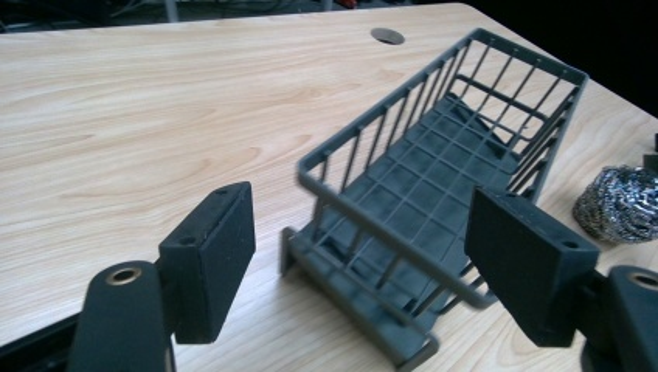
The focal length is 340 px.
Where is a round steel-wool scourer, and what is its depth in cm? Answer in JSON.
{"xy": [615, 208], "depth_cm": 25.1}
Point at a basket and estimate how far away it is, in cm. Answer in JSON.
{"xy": [390, 194], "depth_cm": 24.1}
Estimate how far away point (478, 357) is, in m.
0.203
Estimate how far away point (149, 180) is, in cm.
24.9
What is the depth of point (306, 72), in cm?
37.9
